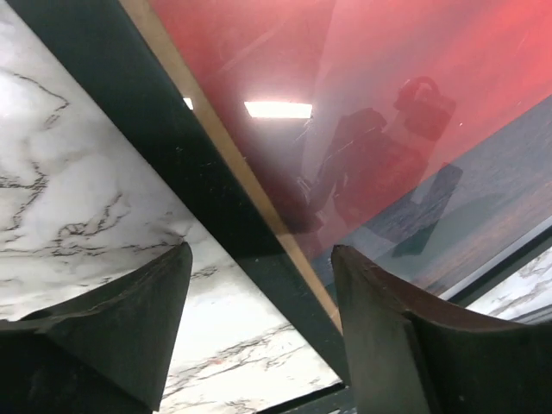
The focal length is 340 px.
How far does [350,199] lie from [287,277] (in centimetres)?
5.4

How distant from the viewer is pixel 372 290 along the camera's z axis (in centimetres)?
9.4

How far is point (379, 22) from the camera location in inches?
4.70

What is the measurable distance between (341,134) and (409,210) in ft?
0.246

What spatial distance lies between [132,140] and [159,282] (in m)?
0.049

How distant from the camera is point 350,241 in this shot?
0.185 meters

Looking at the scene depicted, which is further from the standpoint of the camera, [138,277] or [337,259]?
[337,259]

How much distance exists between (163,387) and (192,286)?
0.057 meters

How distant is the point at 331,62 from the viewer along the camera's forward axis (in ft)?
0.399

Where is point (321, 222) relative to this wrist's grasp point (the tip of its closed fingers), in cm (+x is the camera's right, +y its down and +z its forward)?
(2.8, -1.3, 1.9)

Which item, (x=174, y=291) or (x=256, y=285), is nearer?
(x=174, y=291)

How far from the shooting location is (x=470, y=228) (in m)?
0.231

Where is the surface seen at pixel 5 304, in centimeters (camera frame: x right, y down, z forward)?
(-10.6, 3.6, 12.9)

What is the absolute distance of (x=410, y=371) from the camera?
0.069 m

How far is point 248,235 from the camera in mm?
157

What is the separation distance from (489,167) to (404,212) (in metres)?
0.061

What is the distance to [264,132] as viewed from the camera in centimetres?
12.8

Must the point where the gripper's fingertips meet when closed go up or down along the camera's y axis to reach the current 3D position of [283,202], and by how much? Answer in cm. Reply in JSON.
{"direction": "up", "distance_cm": 2.3}

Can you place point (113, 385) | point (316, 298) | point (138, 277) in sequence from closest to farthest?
point (113, 385) → point (138, 277) → point (316, 298)

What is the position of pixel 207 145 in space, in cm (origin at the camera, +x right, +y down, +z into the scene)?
(-2.6, -2.4, 12.3)

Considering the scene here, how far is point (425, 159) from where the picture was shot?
0.564ft

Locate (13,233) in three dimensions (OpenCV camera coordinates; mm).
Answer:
(-92, 8, 116)

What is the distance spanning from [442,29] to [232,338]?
191 mm

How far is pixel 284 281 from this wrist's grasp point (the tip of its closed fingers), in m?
0.042

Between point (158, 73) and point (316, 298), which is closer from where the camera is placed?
point (158, 73)

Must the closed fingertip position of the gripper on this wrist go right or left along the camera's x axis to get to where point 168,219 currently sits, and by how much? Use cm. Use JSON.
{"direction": "left", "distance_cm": 3.9}

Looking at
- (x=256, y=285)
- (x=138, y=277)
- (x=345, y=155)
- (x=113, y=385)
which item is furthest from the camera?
(x=256, y=285)
